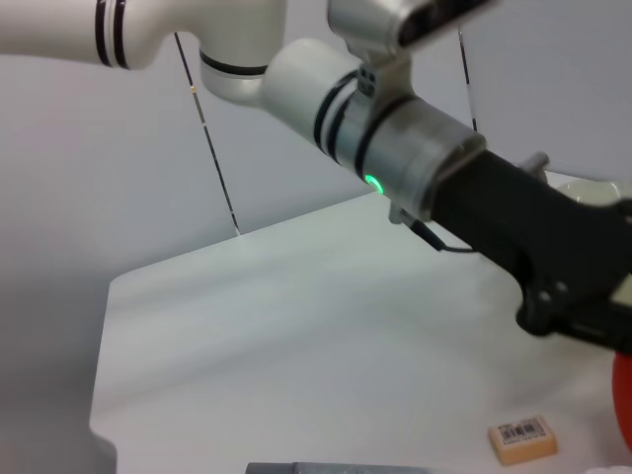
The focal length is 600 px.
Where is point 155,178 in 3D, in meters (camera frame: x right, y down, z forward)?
(-0.236, -0.085, 0.850)

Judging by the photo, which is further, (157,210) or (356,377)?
(157,210)

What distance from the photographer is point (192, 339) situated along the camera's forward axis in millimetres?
579

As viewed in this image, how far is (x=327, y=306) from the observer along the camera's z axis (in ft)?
1.875

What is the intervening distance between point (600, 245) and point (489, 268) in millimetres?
283

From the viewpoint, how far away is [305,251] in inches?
29.08

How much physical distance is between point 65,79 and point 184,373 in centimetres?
47.6

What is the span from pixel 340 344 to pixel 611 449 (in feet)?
0.747

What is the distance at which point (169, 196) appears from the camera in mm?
861

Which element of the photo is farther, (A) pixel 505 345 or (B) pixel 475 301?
(B) pixel 475 301

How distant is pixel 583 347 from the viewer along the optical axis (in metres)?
0.412

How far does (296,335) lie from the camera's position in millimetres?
531

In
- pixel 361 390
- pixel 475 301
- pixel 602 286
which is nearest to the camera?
pixel 602 286

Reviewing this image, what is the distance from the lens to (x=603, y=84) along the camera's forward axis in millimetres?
664

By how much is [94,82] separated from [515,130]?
577mm

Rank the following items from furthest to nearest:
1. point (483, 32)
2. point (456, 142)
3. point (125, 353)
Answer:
point (483, 32)
point (125, 353)
point (456, 142)

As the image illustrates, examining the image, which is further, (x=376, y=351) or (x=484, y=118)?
(x=484, y=118)

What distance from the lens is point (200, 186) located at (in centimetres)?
86.8

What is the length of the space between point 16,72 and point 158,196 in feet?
0.769

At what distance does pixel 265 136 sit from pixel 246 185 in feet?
0.250

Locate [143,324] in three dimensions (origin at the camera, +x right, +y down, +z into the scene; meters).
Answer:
(-0.192, 0.092, 0.645)

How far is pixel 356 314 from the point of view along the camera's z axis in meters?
0.540

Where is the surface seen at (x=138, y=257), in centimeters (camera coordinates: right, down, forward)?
(-26.6, 2.7, 86.9)
